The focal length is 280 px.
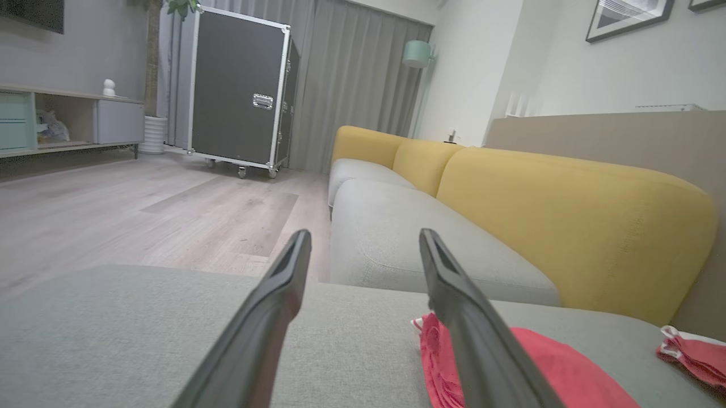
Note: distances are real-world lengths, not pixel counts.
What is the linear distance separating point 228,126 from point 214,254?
1.584m

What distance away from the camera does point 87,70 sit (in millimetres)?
2021

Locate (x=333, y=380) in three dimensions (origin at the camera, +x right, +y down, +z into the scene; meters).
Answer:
(-0.026, 0.148, 0.245)

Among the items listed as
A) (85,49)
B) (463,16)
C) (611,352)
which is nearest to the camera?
(611,352)

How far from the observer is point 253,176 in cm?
263.2

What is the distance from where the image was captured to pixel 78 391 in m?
0.191

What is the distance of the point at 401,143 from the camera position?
107.80 inches

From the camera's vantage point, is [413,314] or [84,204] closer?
[413,314]

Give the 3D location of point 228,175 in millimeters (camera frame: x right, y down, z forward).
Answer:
(-1199, -363, 2464)

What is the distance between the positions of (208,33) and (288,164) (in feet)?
5.377

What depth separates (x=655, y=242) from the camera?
61.3cm

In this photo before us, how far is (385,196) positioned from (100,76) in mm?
2666

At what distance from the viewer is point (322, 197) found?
2.412 m

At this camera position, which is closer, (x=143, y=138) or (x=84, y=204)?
(x=84, y=204)

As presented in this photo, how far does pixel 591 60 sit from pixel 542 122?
476 millimetres

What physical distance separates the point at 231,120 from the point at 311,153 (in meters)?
1.303

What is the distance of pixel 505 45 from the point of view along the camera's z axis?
1753 millimetres

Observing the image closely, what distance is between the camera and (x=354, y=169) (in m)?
2.018

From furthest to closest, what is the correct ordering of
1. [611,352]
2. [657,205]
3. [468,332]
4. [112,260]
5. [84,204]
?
[84,204] > [112,260] > [657,205] > [611,352] > [468,332]

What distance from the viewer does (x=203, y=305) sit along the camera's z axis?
0.317 metres

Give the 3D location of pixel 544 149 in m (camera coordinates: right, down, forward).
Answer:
(0.877, -0.322, 1.317)

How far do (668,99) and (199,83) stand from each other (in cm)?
285.8

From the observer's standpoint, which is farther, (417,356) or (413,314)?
(413,314)
